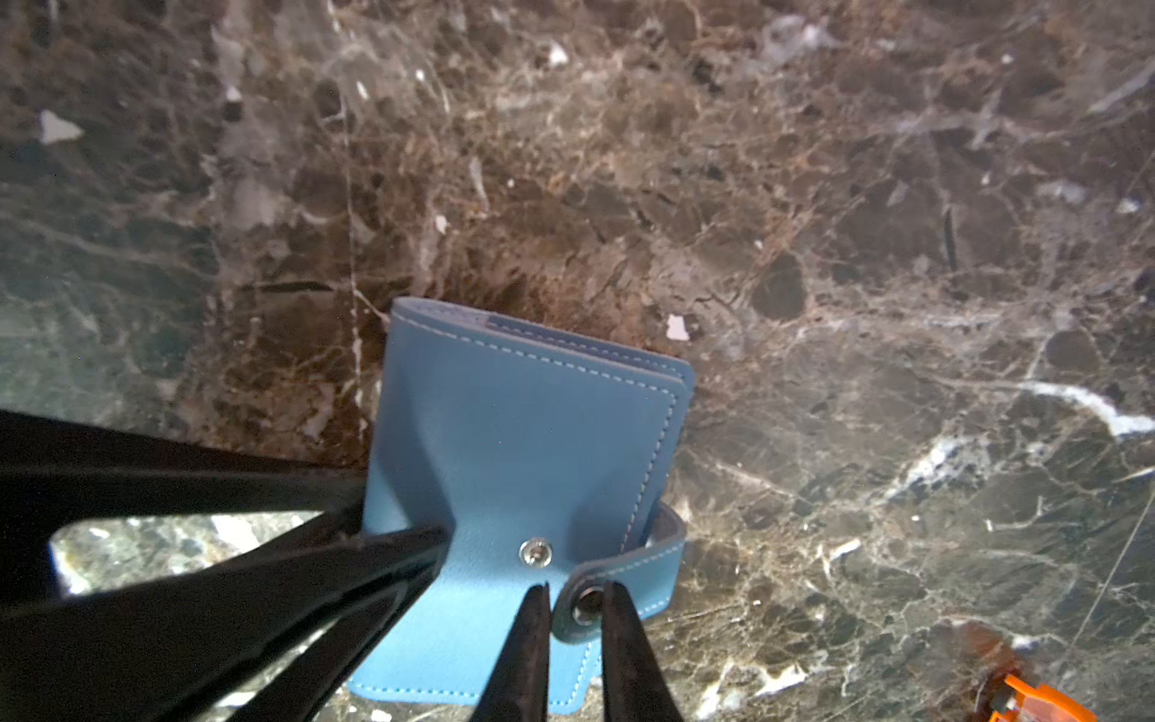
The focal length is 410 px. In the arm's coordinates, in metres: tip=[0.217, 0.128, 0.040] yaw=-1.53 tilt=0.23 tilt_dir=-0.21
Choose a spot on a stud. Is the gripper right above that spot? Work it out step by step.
Stud: at (535, 553)
Going straight down, the gripper lands at: (568, 605)
Offset right in the image ≈ -0.008 m
Offset up in the image ≈ 0.003 m
Image right, in the arm's axes = (cos(yaw), sin(yaw)) = (cos(-1.53), sin(-1.53)) = (0.041, -0.999)
Image up, in the arm's axes = (-sin(yaw), cos(yaw)) = (0.999, 0.041)
Move = offset right * image right + offset up * image up = -0.008 * (0.041, -0.999) + 0.003 * (0.999, 0.041) = (0.003, 0.008) m
Goal = tip + move = (0.217, 0.128) + (0.003, 0.008) = (0.220, 0.136) m
Distance to move = sqrt(0.003^2 + 0.008^2) = 0.009 m
Lined up (within 0.02 m)? 0.009 < 0.02, so yes
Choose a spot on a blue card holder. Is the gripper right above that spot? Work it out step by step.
Blue card holder: at (524, 432)
Going straight down, the gripper lands at: (568, 605)
Offset right in the image ≈ -0.010 m
Offset up in the image ≈ 0.035 m
Image right, in the arm's axes = (cos(yaw), sin(yaw)) = (cos(-1.53), sin(-1.53)) = (0.041, -0.999)
Image up, in the arm's axes = (-sin(yaw), cos(yaw)) = (0.999, 0.041)
Move = offset right * image right + offset up * image up = -0.010 * (0.041, -0.999) + 0.035 * (0.999, 0.041) = (0.035, 0.011) m
Goal = tip + move = (0.217, 0.128) + (0.035, 0.011) = (0.252, 0.139) m
Distance to move = sqrt(0.035^2 + 0.011^2) = 0.037 m
Lined up (within 0.02 m)? 0.037 >= 0.02, so no
